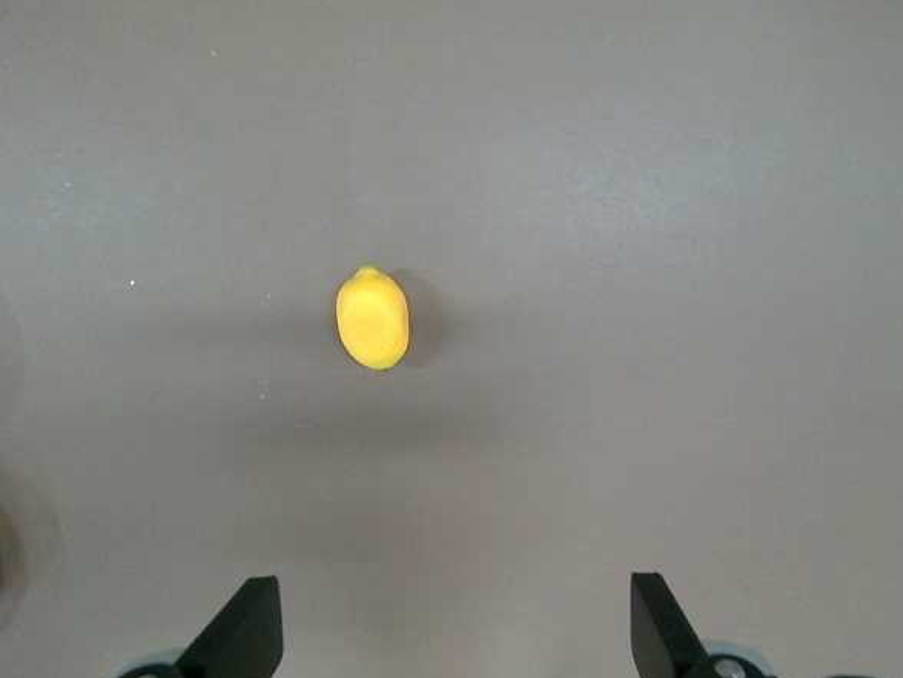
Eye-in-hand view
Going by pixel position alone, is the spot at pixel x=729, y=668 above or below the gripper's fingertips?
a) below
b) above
a) below
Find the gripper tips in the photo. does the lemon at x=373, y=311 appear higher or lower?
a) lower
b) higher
b) higher
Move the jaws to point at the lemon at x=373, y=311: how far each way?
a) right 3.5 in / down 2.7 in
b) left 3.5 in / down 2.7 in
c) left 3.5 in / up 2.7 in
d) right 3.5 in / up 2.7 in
c) left 3.5 in / up 2.7 in
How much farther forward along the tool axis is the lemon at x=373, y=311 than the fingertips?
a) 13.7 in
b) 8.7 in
a) 13.7 in
